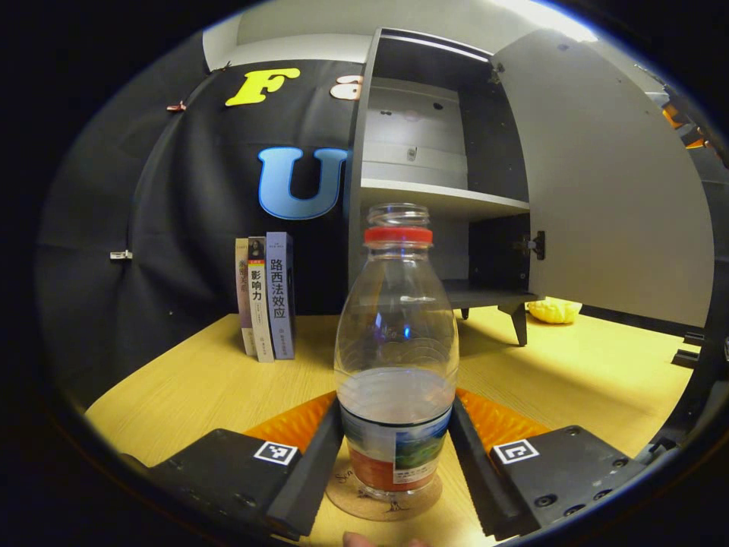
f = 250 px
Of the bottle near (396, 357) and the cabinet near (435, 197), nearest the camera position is the bottle.
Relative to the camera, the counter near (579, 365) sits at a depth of 29.4 centimeters.
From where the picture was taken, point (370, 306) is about 10.1 centimeters away.
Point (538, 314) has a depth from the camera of 58.0 centimeters.
